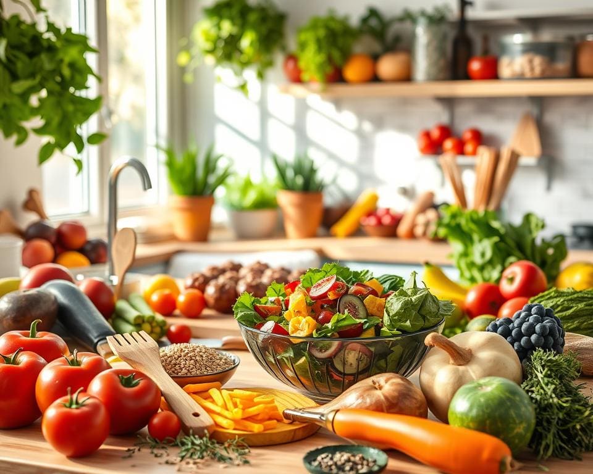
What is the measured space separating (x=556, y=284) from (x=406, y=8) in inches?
98.5

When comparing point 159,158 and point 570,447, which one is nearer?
point 570,447

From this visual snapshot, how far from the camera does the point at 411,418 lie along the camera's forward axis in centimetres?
113

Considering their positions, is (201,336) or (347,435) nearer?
(347,435)

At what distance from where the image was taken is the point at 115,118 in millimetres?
4320

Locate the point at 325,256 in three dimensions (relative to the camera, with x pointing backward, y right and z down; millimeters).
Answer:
(-4145, 153, 101)

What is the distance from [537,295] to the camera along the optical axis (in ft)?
5.93

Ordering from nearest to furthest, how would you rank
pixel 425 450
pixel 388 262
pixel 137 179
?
pixel 425 450 < pixel 388 262 < pixel 137 179

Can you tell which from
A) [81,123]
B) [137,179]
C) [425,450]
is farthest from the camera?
[137,179]

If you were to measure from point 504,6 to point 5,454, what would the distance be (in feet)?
12.3

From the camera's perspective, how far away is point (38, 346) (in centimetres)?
143

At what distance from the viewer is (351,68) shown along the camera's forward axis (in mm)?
4355

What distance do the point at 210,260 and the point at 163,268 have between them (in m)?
0.25

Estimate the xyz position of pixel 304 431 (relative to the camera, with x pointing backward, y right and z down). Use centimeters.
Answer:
(-126, 1, 31)

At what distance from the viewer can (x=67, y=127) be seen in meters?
1.96

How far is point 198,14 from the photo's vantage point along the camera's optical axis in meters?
4.88

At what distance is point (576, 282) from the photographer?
7.29ft

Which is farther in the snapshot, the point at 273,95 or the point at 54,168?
the point at 273,95

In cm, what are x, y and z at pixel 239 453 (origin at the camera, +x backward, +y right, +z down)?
(-118, -8, 32)

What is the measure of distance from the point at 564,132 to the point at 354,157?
119 cm

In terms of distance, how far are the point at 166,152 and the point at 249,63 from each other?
78cm

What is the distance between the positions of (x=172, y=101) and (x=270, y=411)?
3.85 meters

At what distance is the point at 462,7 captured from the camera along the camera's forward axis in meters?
4.11
